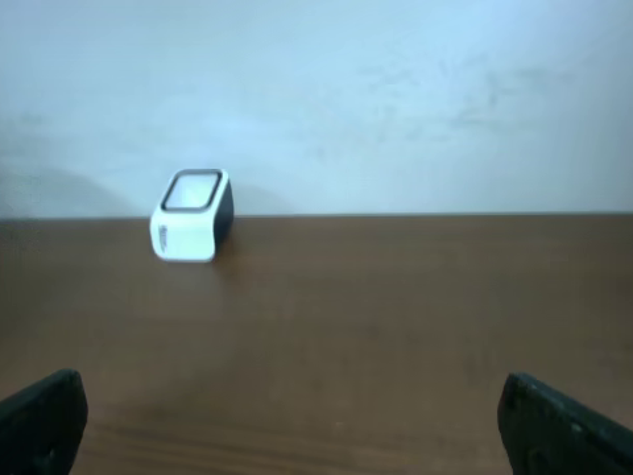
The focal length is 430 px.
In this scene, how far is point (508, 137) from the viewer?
579 millimetres

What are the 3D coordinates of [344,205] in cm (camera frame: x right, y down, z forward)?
(4.2, -4.9, 65.8)

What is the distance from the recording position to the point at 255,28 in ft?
1.803

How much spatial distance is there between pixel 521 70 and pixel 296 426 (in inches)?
19.19

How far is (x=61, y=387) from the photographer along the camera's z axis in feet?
0.271

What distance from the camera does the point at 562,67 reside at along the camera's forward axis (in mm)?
531

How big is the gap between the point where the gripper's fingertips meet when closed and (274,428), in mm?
269

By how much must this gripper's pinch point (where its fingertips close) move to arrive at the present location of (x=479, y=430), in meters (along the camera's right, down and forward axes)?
(0.127, 0.110, 0.231)

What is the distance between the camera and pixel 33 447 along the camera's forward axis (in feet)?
0.243

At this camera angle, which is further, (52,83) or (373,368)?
(52,83)

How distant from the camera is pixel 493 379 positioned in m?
0.368

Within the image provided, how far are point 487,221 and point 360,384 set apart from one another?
35.2cm

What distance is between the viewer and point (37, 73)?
0.613 m

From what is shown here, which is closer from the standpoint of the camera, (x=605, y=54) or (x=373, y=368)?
(x=373, y=368)

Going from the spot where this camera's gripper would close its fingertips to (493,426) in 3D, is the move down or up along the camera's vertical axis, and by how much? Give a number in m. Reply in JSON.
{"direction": "down", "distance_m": 0.108}

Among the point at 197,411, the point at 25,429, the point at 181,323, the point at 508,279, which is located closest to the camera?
the point at 25,429

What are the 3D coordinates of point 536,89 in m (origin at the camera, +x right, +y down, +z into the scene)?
(0.272, -0.185, 0.546)

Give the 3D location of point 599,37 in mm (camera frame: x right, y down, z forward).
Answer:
(326, -231, 511)

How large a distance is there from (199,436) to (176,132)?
0.452 meters

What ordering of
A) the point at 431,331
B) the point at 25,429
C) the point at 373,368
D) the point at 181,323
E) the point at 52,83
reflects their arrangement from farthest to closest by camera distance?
1. the point at 52,83
2. the point at 181,323
3. the point at 431,331
4. the point at 373,368
5. the point at 25,429

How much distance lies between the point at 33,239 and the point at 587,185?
0.829 m

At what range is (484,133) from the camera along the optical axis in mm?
581

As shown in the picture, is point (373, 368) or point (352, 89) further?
point (352, 89)

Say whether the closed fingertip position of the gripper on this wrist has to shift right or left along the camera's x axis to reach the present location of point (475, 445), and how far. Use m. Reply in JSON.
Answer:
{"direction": "right", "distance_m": 0.121}

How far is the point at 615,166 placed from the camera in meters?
0.580

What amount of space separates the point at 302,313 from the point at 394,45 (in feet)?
1.152

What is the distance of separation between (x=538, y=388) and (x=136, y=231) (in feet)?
2.182
